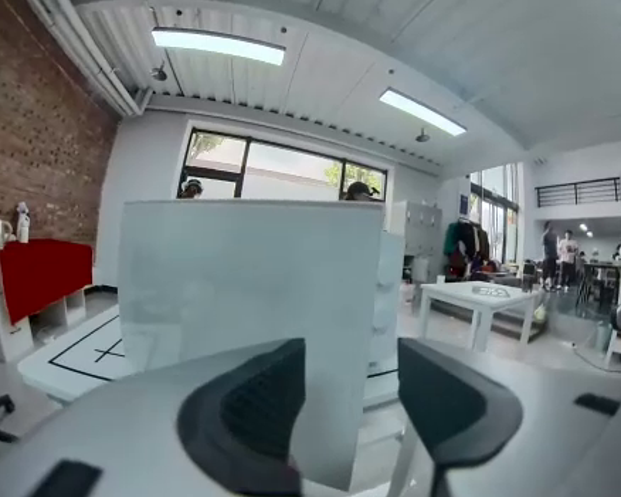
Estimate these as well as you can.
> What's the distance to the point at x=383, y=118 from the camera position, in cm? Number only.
254.9
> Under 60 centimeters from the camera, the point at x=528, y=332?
nope
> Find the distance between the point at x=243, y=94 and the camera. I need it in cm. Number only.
245.1
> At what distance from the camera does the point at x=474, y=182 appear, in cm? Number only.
348.4
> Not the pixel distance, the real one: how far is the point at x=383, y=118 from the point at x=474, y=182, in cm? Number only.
260.1
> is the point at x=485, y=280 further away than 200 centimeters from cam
yep
